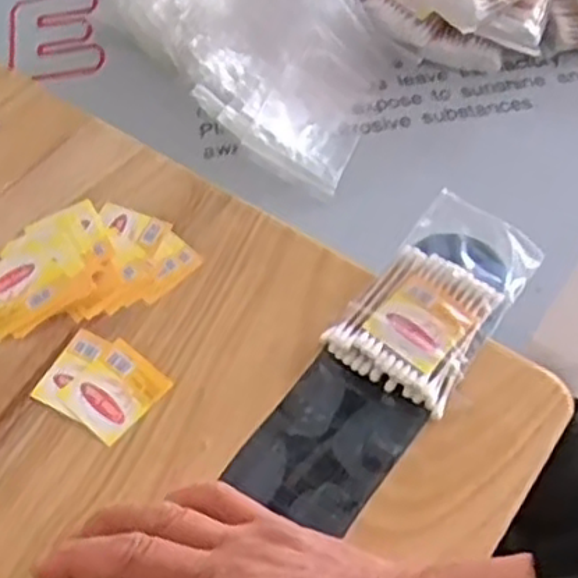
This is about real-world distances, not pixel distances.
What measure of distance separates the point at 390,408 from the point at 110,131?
231 millimetres

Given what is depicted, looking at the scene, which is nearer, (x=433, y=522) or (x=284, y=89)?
(x=433, y=522)

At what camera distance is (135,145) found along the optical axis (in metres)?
0.486

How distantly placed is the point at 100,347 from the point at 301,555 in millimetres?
152

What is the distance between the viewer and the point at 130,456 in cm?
38.4

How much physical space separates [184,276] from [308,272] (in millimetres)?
66

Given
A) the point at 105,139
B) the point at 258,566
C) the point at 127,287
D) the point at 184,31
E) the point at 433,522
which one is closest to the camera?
the point at 258,566

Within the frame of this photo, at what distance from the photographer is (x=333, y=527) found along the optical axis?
369mm

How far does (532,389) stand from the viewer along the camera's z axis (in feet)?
1.332

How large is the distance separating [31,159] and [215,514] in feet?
0.797

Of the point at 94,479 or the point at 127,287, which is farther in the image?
the point at 127,287

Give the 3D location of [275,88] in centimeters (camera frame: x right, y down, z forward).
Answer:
(-0.9, -13.3, 54.9)

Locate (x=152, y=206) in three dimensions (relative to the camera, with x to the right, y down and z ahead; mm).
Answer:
(-77, -46, 465)

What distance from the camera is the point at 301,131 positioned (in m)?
0.546

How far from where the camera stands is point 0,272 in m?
0.435

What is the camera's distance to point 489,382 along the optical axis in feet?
1.333

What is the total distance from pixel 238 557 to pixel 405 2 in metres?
0.408

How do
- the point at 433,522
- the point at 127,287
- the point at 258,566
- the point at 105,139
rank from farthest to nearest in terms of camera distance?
1. the point at 105,139
2. the point at 127,287
3. the point at 433,522
4. the point at 258,566

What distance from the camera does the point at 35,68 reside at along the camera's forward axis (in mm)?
597

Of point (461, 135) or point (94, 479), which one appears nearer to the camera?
point (94, 479)

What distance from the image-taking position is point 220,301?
16.94 inches

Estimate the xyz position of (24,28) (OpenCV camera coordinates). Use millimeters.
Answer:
(-199, -196, 611)

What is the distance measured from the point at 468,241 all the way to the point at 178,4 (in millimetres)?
259
